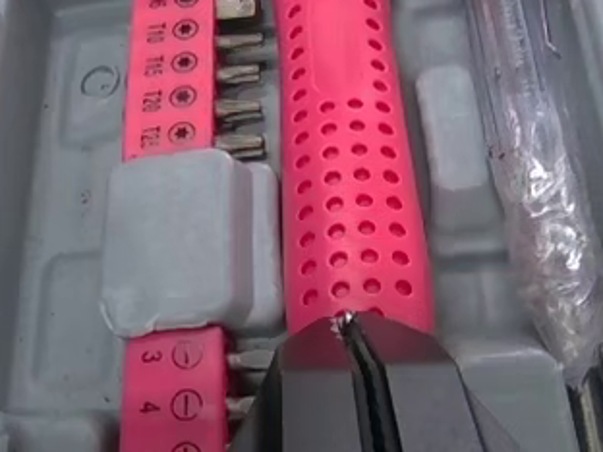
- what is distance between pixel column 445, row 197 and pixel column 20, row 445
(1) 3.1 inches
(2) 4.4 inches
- 1
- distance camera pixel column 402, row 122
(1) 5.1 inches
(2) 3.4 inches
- 1
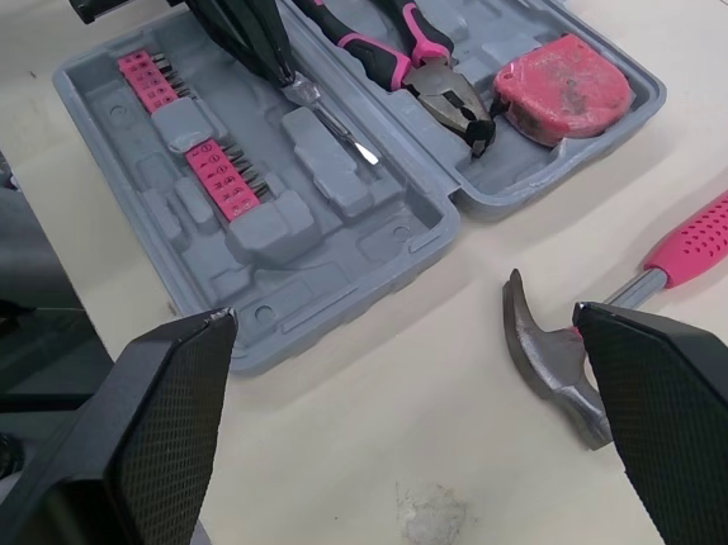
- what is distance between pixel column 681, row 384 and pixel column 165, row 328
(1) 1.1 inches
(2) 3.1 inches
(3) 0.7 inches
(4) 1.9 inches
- 2
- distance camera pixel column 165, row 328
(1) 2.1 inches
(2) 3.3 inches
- 2
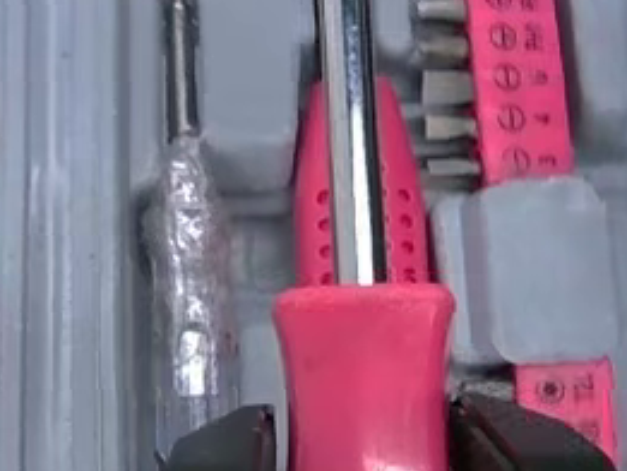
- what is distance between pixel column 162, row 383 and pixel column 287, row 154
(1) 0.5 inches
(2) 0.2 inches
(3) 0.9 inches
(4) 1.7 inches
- 4
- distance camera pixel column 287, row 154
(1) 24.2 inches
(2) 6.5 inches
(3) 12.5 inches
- 2
